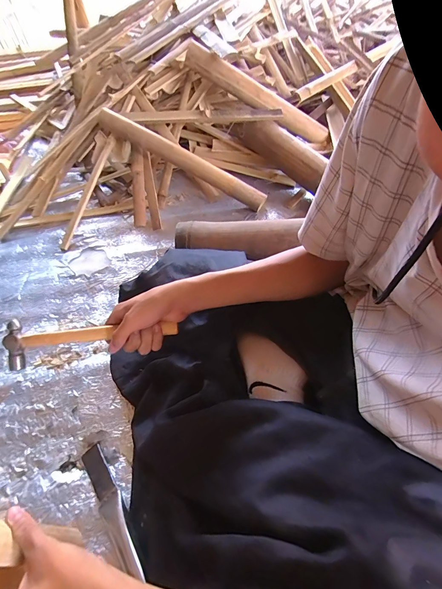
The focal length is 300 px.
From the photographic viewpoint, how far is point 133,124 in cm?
84.3

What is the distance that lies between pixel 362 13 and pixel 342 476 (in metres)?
1.605

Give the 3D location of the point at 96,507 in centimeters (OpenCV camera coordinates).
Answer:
(-19.6, 33.3, 46.5)

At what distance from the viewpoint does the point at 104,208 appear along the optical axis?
92.7 centimetres

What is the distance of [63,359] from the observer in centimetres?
62.8

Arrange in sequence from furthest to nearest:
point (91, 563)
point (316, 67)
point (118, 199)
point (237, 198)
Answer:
point (316, 67)
point (118, 199)
point (237, 198)
point (91, 563)

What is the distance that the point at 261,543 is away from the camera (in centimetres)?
30.0

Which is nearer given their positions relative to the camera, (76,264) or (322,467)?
(322,467)

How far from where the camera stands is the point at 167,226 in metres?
0.858

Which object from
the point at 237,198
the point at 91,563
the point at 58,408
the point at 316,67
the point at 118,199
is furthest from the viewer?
the point at 316,67

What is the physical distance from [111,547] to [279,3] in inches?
70.97

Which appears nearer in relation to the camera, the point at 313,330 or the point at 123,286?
the point at 313,330

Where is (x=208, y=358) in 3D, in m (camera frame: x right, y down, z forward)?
(-0.021, 0.104, 0.484)

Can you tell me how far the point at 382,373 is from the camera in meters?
0.319

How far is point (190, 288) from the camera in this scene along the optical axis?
0.447 meters

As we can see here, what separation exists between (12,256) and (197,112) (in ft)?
2.204

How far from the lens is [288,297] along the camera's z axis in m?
0.497

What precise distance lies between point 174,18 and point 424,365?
1.272 metres

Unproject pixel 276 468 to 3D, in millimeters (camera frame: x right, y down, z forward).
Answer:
(64, 199, 341)

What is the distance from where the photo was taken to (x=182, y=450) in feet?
1.322

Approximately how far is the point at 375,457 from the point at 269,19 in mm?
1422

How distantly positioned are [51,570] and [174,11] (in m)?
1.444
